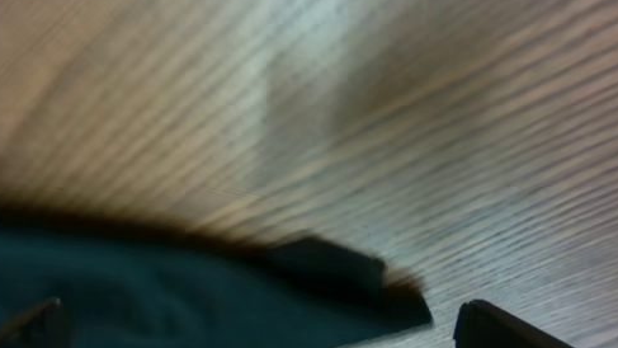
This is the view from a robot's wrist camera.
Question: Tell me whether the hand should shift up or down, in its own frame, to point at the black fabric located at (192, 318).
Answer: down

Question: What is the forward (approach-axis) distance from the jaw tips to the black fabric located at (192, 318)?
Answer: 13.2 centimeters

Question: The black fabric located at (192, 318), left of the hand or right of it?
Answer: left

